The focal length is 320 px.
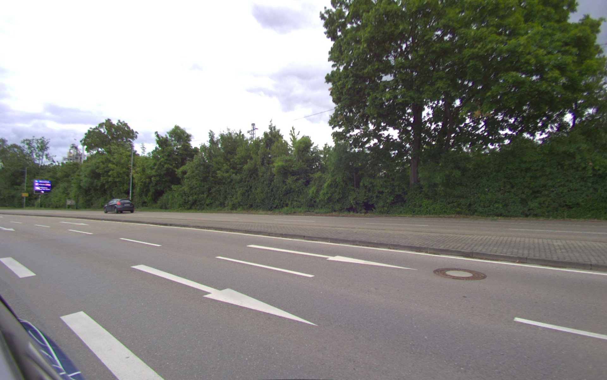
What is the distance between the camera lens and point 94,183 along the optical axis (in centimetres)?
4225

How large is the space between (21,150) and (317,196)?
245 feet

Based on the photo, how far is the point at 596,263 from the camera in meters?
5.75

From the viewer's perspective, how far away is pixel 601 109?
1654 cm

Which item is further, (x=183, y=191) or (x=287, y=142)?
(x=183, y=191)

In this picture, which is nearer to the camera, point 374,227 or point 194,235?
point 194,235

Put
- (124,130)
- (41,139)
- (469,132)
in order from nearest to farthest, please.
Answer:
(469,132) → (124,130) → (41,139)

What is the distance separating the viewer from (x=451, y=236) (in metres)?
9.34

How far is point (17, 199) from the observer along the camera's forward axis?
64945 mm

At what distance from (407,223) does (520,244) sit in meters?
7.43

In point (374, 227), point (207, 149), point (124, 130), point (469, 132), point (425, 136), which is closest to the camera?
point (374, 227)

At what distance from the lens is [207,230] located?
13.8m

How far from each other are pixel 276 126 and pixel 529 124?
20.1 meters

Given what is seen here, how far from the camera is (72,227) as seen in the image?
54.3ft

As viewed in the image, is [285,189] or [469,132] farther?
[285,189]

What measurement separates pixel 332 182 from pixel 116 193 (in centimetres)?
3185

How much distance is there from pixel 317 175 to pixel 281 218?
17.1ft

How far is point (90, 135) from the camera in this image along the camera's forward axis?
47.5 meters

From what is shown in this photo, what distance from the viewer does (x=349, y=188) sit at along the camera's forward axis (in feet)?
71.8

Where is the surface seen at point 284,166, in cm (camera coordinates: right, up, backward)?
(-108, 166, -2428)

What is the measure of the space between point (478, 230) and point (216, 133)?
24288mm

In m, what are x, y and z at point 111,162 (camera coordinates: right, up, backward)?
(-25.17, 3.48, -42.27)

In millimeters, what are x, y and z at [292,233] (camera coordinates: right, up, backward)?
(-220, -1490, -10834)
